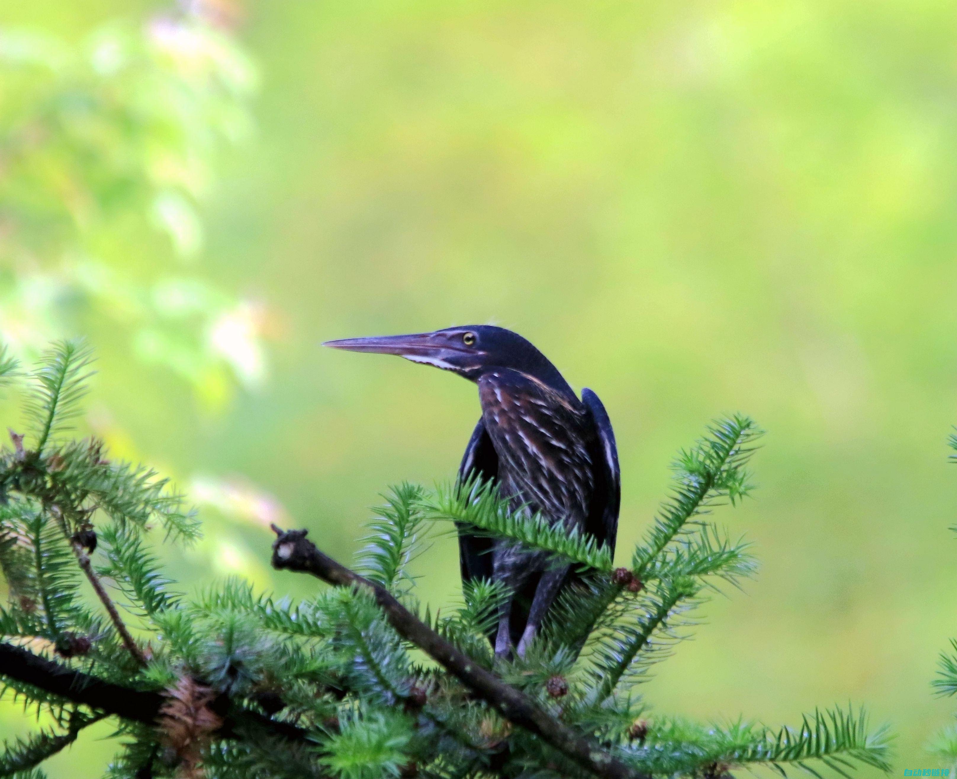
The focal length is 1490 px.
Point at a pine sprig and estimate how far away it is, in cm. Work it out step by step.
Location: (514, 524)
Edge pixels: (432, 495), (610, 560)
Apparent size = √((610 − 432)² + (560 − 495)²) = 189 px
Actual size ≈ 11.2 cm
Depth = focal length × actual size ÷ apparent size = 1490 × 11.2 ÷ 189 = 88.3 cm
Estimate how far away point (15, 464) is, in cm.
85.1
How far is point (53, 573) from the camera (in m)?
0.854
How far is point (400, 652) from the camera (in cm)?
81.9
